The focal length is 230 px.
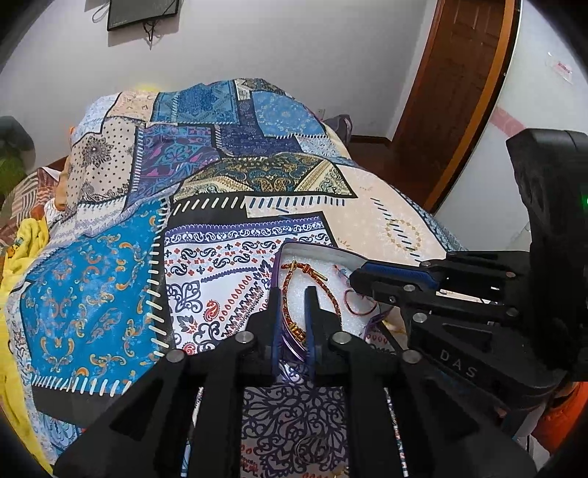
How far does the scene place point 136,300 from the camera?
0.148m

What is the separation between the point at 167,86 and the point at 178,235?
4.280 feet

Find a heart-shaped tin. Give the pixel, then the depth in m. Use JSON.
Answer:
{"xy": [312, 250], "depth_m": 0.181}

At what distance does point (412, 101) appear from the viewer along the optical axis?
1551mm

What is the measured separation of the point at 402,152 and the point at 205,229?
2.114 metres

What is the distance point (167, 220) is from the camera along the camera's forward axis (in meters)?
0.197

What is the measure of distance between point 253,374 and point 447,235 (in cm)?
34.9

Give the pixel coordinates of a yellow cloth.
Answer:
(22, 242)

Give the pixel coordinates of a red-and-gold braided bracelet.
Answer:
[290,294]

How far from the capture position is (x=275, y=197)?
25.0 centimetres

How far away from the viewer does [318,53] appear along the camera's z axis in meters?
1.128

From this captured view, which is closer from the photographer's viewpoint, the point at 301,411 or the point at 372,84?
the point at 301,411

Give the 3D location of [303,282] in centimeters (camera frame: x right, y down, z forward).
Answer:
(0.6, 3.3, 16.3)

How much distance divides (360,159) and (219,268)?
1773 millimetres

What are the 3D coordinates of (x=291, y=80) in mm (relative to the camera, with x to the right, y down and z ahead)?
(-23, -1038, 1242)

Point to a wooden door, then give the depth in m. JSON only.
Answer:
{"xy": [459, 92], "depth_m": 1.085}

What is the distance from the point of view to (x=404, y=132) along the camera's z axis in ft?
5.742

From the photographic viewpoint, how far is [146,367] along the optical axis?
0.115 metres

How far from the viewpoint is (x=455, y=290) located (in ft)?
0.398

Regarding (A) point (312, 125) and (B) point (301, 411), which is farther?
(A) point (312, 125)

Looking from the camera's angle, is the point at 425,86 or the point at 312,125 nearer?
the point at 312,125
